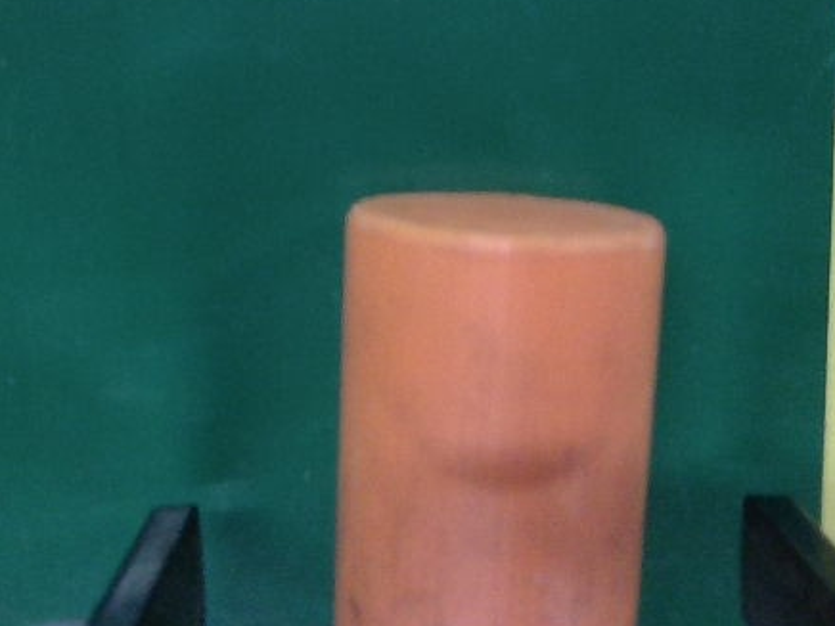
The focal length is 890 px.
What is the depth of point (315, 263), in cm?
14.9
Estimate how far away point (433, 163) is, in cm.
14.7
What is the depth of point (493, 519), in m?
0.128
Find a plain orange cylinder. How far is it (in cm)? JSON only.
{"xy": [493, 410], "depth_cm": 12.6}
